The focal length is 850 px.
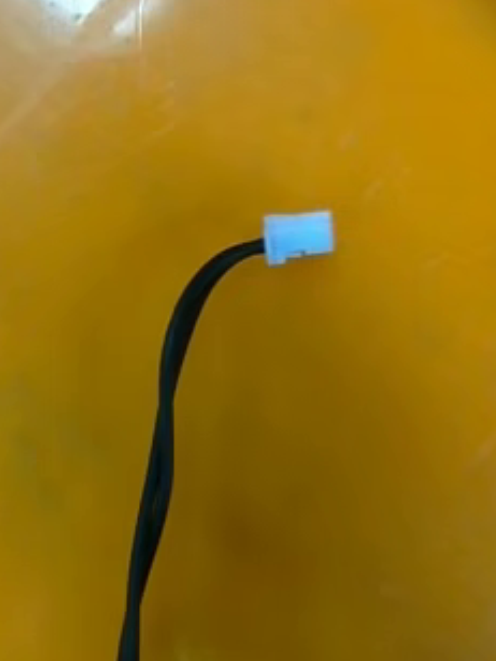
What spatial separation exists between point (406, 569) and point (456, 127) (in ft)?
0.202

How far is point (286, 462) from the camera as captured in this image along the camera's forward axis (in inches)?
4.51

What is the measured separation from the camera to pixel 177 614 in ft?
0.380

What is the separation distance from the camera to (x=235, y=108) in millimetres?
106

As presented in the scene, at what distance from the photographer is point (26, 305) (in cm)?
10.6

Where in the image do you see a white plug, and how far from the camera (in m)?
(299, 237), 0.109 m

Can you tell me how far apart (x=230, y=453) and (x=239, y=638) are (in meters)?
0.028

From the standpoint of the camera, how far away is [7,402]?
10.8 cm

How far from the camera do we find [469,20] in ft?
0.356

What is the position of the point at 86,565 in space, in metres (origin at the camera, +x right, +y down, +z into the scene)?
(-0.022, 0.032, 0.113)

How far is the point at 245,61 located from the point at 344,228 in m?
0.024

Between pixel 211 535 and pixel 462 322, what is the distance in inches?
1.77

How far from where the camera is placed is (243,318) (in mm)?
111

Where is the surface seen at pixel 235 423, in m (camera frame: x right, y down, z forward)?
(-0.002, 0.013, 0.113)

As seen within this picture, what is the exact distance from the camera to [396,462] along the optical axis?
11.7 centimetres
